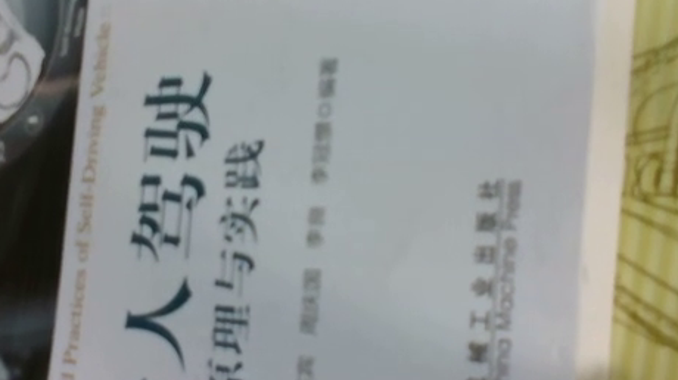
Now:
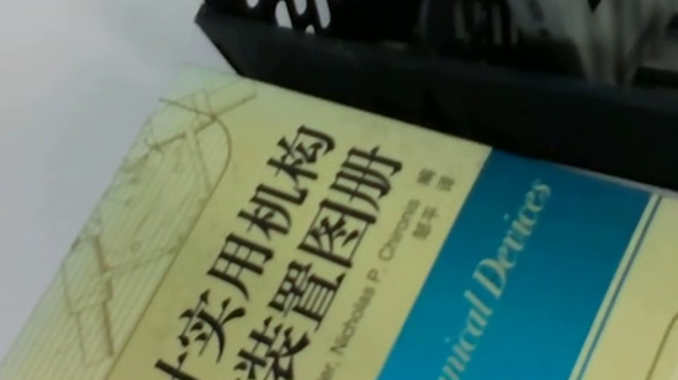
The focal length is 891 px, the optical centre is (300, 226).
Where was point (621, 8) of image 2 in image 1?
out of view
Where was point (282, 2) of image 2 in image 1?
out of view
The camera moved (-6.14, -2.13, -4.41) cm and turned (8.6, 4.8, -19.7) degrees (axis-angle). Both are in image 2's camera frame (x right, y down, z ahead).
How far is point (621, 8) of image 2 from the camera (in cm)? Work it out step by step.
Same point in image 1: out of view, so can't triangulate
Estimated depth ≈ 29.0 cm
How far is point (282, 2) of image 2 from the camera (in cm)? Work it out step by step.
Same point in image 1: out of view, so can't triangulate
Estimated depth ≈ 31.4 cm
